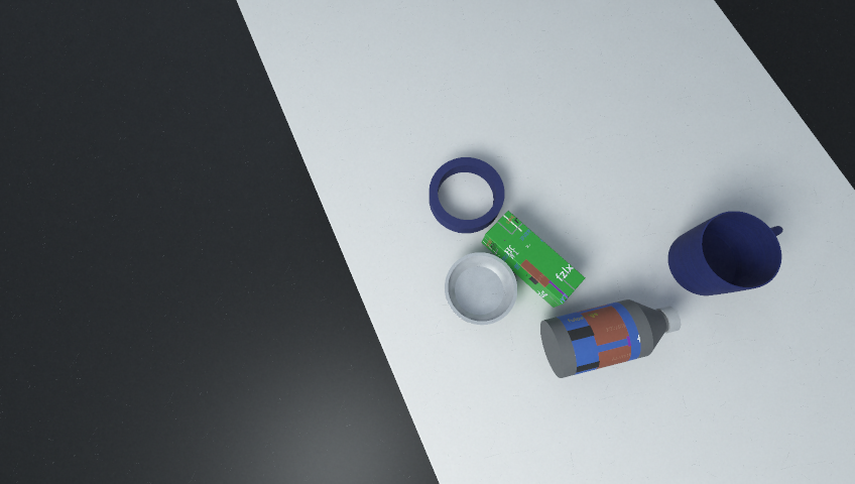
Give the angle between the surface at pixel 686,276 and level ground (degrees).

87°.

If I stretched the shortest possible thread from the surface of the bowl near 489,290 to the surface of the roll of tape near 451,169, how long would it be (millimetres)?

33 millimetres.

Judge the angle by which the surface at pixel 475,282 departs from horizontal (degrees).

0°.

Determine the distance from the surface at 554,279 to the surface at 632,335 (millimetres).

103 millimetres.

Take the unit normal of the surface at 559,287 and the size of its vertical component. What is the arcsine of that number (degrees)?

90°.

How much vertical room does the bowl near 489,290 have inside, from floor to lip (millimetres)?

20 millimetres.

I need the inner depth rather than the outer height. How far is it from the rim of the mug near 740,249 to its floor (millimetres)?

71 millimetres.

